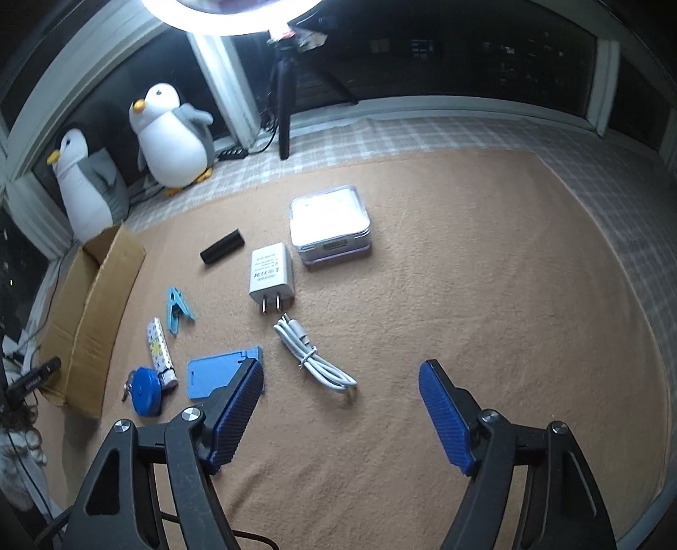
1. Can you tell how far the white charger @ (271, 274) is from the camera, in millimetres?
About 215 mm from the camera.
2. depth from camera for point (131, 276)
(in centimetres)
Its depth is about 28 cm.
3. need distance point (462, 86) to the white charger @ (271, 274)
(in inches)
roughly 21 in
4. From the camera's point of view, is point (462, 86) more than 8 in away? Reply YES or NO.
YES
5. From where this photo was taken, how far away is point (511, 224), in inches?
Close to 9 in.
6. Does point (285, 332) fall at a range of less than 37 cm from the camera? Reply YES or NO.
YES
